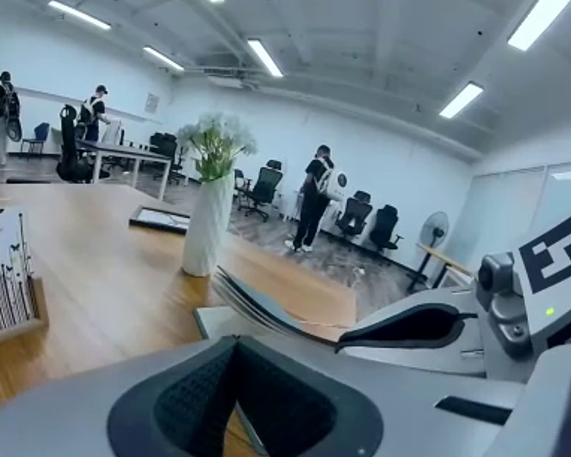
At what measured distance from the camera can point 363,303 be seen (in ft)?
8.411

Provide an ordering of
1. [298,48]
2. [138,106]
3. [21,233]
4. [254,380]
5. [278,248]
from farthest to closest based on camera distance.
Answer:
[138,106], [298,48], [278,248], [21,233], [254,380]

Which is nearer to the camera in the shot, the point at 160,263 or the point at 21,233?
the point at 21,233

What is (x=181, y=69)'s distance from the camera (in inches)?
182.49

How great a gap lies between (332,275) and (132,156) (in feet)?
9.993

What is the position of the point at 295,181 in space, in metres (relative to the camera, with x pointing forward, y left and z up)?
(5.115, -0.234, 1.064)

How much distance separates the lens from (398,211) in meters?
4.729

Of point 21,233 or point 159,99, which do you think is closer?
point 21,233

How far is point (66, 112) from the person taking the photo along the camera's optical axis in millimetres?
1560

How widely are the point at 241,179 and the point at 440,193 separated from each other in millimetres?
4357

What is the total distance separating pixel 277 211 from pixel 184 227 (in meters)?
4.680

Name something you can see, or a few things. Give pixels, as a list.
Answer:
- raised cover (262, 297)

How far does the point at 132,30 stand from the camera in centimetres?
314.6

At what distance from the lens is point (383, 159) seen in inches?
186.64

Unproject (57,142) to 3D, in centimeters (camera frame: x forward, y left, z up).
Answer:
(313.6, 479.4, 194.6)

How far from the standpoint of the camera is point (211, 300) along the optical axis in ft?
1.144

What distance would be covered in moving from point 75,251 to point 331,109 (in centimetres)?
557.5

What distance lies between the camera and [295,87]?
15.495 ft
